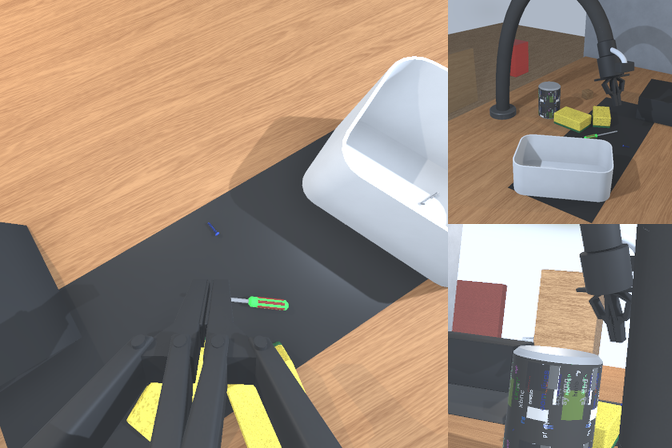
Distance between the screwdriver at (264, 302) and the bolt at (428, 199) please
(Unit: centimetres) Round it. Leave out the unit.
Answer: 24
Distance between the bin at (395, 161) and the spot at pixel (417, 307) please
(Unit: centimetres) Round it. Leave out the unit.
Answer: 18
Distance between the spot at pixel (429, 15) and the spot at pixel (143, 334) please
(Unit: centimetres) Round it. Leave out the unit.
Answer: 61
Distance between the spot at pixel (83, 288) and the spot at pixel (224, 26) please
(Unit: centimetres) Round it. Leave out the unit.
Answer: 42
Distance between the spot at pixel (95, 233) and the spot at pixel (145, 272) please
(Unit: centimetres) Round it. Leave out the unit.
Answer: 8
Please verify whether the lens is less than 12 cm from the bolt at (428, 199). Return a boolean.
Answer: False
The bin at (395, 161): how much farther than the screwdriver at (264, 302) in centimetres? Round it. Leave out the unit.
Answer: 3
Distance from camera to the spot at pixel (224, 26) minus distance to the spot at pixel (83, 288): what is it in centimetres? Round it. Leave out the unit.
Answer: 6
